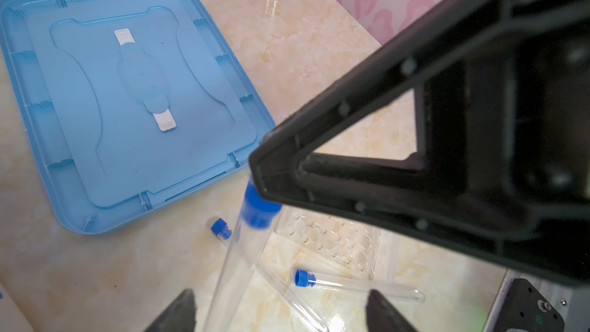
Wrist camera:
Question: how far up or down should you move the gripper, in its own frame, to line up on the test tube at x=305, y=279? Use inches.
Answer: Move 4.4 inches down.

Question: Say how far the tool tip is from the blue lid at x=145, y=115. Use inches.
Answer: 10.5 inches in a straight line.

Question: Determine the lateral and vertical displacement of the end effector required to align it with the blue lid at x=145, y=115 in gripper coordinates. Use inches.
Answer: Move the gripper 6.3 inches left and 1.1 inches up.

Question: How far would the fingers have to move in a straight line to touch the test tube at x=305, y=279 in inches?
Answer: Something like 6.1 inches.

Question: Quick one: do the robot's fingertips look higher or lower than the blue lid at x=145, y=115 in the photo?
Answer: The robot's fingertips are lower in the photo.

